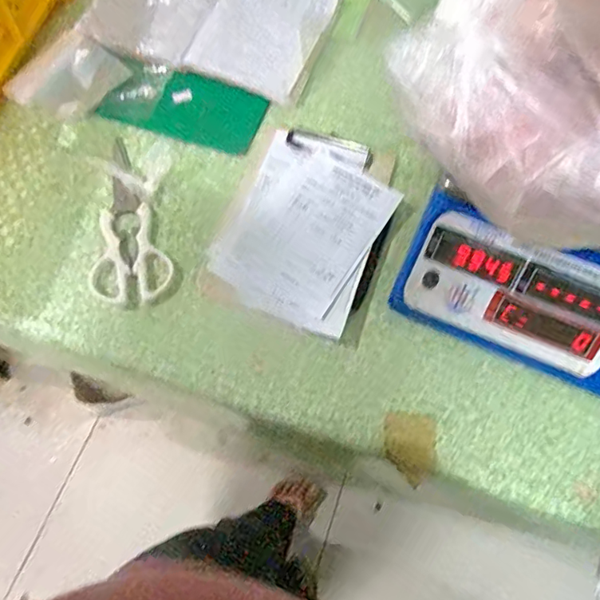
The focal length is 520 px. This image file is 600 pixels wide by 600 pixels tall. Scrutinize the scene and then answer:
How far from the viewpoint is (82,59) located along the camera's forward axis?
1.944ft

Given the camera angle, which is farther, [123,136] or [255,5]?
[255,5]

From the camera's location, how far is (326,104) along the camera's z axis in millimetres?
603

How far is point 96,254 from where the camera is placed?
51.3cm

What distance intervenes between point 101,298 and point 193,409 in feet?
2.55

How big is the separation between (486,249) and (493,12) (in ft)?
0.63

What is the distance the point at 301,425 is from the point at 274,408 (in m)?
0.03

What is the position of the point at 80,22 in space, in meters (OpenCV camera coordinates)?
(-0.265, -0.335, 0.624)

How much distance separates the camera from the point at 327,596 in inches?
43.33

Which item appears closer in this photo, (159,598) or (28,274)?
(159,598)

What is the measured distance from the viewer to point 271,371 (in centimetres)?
48.0

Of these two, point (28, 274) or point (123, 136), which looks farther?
point (123, 136)

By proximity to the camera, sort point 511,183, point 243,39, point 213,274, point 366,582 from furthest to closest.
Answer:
point 366,582
point 243,39
point 213,274
point 511,183

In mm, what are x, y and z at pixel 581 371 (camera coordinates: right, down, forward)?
(249, 63, 458)

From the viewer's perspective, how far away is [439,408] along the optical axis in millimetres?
477

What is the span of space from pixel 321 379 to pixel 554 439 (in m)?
0.22

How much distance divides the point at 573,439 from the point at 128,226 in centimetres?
46.8

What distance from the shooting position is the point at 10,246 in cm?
51.4

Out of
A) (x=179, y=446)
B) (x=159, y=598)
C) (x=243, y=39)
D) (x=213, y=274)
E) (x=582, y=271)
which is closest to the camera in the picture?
(x=159, y=598)

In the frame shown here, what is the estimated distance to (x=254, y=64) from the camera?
0.61 m

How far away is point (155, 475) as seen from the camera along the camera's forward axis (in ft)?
3.96

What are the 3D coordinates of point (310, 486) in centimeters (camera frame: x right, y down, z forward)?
(2.4, 41.6, 116.9)

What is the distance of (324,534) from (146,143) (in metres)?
0.93
